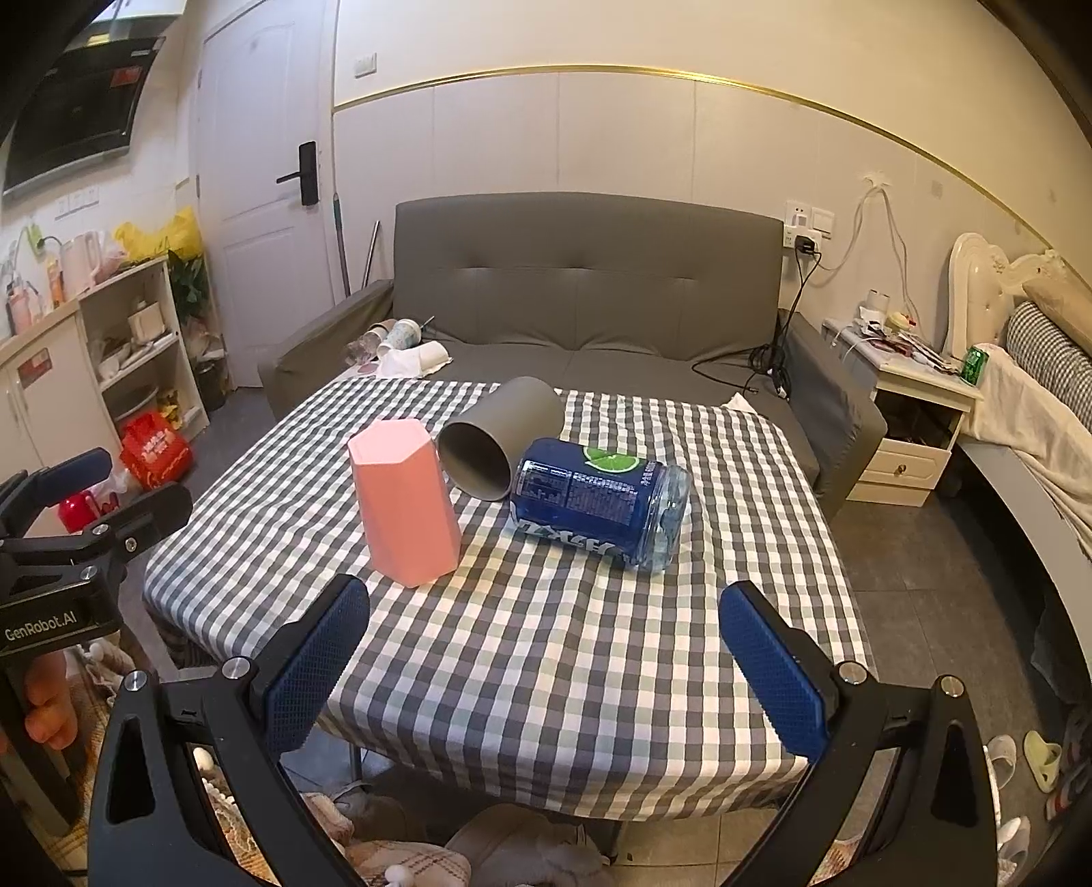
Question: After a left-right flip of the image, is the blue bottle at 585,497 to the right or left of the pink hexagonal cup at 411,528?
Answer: left

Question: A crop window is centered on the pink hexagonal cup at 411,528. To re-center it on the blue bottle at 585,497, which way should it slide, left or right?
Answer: right

